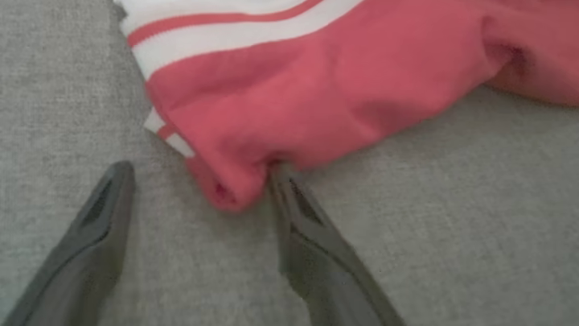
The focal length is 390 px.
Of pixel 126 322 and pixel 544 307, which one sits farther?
pixel 544 307

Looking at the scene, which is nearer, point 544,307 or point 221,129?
point 221,129

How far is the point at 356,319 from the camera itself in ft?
0.23

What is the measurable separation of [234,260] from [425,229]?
2.42 inches

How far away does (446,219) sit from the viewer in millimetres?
135

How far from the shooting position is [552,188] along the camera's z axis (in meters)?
0.17

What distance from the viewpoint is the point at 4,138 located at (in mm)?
85

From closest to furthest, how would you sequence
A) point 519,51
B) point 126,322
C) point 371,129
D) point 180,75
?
point 126,322 → point 180,75 → point 371,129 → point 519,51

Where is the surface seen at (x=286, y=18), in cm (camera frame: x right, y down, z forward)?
(-0.1, -5.1, 13.7)

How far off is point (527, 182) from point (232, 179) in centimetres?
11.8

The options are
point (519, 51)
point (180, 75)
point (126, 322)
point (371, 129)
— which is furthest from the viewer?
point (519, 51)

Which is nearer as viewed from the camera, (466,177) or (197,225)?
(197,225)

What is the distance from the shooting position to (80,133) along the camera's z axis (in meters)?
0.10

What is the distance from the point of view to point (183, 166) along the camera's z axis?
0.339ft

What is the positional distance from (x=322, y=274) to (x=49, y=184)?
65mm

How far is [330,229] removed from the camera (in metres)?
0.09

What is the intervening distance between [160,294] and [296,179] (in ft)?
0.14

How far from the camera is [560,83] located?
0.642 feet

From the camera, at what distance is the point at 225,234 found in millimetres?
99

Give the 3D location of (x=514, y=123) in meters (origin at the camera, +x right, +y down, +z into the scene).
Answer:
(0.090, -0.017, 0.181)

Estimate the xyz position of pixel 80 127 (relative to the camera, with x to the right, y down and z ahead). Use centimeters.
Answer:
(-5.5, -0.9, 9.6)

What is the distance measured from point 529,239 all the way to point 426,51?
70mm

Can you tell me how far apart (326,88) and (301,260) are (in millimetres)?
55
